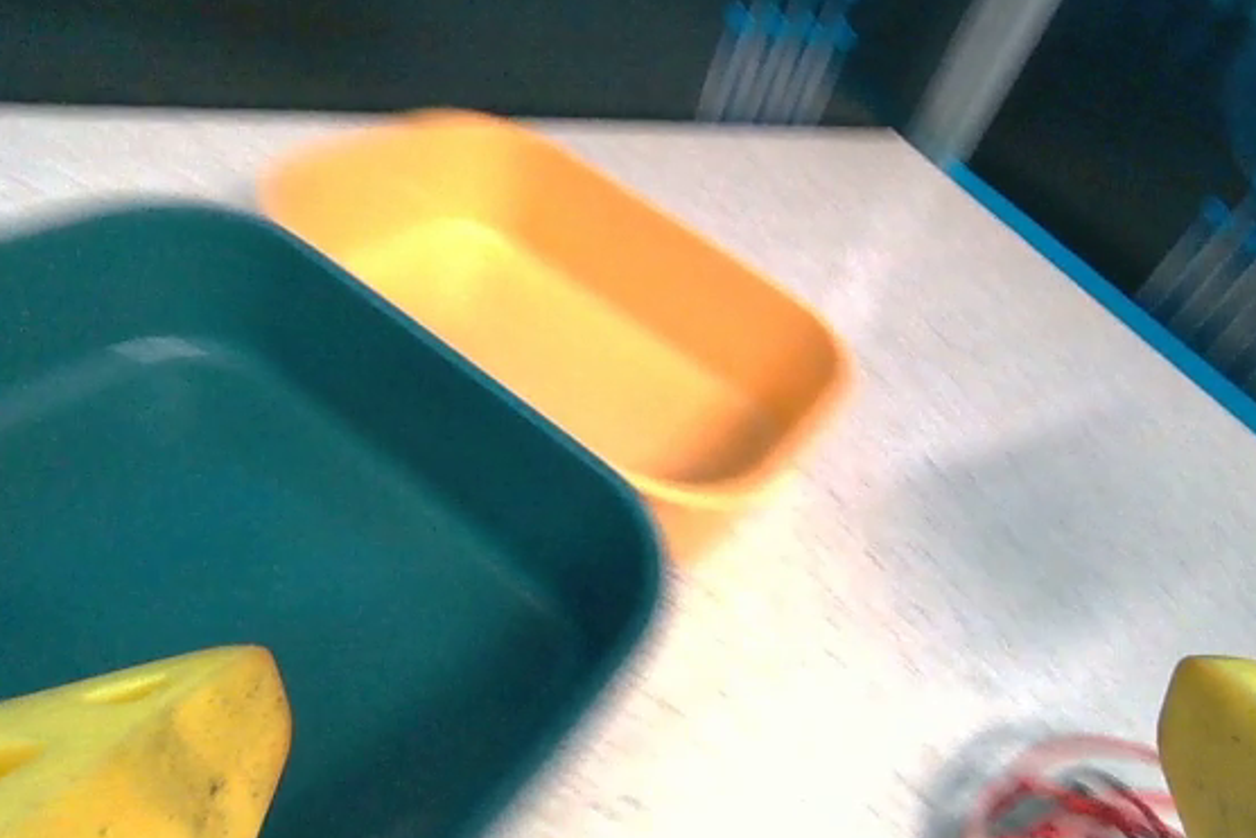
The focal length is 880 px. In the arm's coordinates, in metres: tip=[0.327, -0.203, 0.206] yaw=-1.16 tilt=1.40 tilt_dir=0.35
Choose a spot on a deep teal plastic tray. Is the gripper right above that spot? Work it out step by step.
Deep teal plastic tray: at (238, 452)
Where the gripper would land: below the picture
Error right in the picture ≈ -0.119 m
Error up in the picture ≈ 0.182 m
Picture right, in the arm's axes = (cos(yaw), sin(yaw)) = (cos(-1.16), sin(-1.16)) = (0.399, -0.917)
Picture up, in the arm's axes = (-sin(yaw), cos(yaw)) = (0.917, 0.399)
Move = error right × picture right + error up × picture up = -0.119 × (0.399, -0.917) + 0.182 × (0.917, 0.399) = (0.119, 0.182) m
Target = tip + move = (0.327, -0.203) + (0.119, 0.182) = (0.446, -0.021) m
Distance to move = √(0.119² + 0.182²) = 0.217 m
Lined up (within 0.02 m)? 0.217 ≥ 0.02, so no
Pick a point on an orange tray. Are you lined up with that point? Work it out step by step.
Orange tray: at (620, 321)
Where the gripper would land: below the picture
Error right in the picture ≈ 0.011 m
Error up in the picture ≈ 0.329 m
Picture right, in the arm's axes = (cos(yaw), sin(yaw)) = (cos(-1.16), sin(-1.16)) = (0.399, -0.917)
Picture up, in the arm's axes = (-sin(yaw), cos(yaw)) = (0.917, 0.399)
Move = error right × picture right + error up × picture up = 0.011 × (0.399, -0.917) + 0.329 × (0.917, 0.399) = (0.306, 0.121) m
Target = tip + move = (0.327, -0.203) + (0.306, 0.121) = (0.633, -0.082) m
Distance to move = √(0.306² + 0.121²) = 0.329 m
Lined up (within 0.02 m)? 0.329 ≥ 0.02, so no
